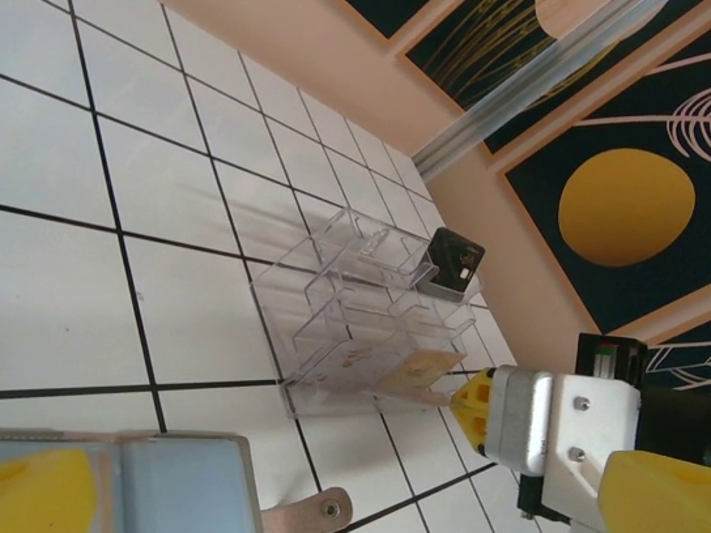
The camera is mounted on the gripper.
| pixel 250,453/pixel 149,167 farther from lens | Pixel 149,167 |
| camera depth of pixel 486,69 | 82.3 centimetres |
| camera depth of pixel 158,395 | 26.4 centimetres |
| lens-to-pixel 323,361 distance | 33.9 centimetres |
